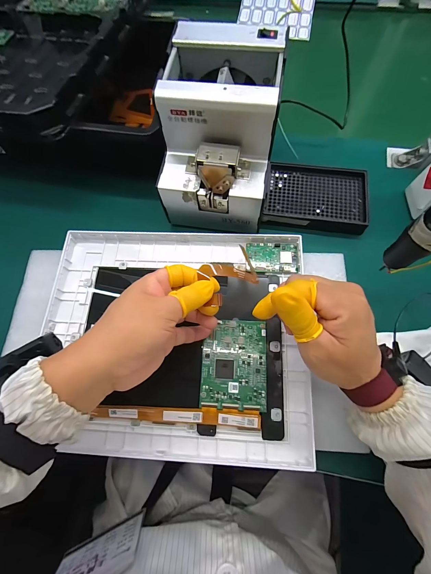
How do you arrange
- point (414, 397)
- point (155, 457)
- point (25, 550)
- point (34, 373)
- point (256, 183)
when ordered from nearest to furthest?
1. point (34, 373)
2. point (414, 397)
3. point (155, 457)
4. point (256, 183)
5. point (25, 550)

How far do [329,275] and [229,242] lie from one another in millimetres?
133

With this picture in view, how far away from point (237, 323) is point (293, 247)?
4.84 inches

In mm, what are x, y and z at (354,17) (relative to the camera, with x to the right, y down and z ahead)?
(302, -587, 578)

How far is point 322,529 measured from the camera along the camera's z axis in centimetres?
41.2

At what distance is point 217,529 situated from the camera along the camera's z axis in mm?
284

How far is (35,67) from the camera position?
386 mm

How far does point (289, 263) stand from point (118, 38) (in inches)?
16.19

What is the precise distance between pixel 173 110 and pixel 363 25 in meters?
0.631

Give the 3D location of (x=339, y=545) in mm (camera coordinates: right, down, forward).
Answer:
(328, 689, 705)

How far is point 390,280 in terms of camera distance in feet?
1.255

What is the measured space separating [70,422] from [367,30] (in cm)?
90.0

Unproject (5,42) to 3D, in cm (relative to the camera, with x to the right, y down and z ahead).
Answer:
(-32.6, -38.0, 41.2)

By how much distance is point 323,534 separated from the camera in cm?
41.1

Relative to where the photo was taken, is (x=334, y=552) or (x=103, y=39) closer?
(x=103, y=39)

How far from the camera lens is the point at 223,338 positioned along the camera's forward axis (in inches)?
11.87

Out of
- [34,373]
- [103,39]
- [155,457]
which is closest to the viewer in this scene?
[34,373]

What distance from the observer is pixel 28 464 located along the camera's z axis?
0.190 meters

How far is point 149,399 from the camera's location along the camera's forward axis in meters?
0.381

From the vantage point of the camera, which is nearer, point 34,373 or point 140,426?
point 34,373

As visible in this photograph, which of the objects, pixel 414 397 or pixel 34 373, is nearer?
pixel 34 373

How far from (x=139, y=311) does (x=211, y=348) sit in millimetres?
121

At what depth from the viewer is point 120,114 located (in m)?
0.446
